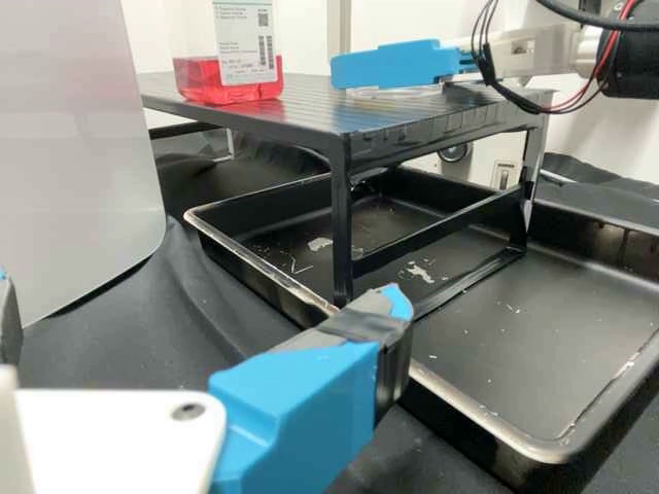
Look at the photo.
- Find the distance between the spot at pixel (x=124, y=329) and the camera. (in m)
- That's 0.349 m.
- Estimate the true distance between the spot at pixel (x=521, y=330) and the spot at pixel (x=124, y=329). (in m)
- Just about 0.293 m.
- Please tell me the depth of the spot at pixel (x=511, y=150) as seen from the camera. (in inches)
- Looks like 21.6 in.
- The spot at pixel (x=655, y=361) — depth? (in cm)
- I'd estimate 24.0 cm.
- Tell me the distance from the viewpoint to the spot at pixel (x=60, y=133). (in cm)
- 34.1 cm.
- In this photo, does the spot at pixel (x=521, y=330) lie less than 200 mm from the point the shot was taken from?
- No.
